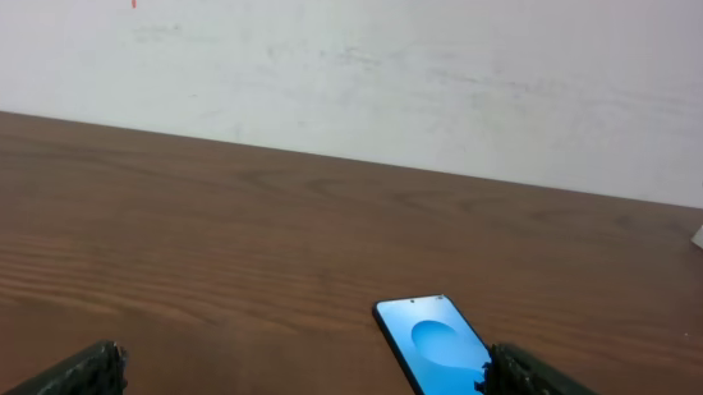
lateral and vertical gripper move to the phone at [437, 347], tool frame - Right 10 centimeters; down 16 centimeters
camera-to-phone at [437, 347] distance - 32 centimeters
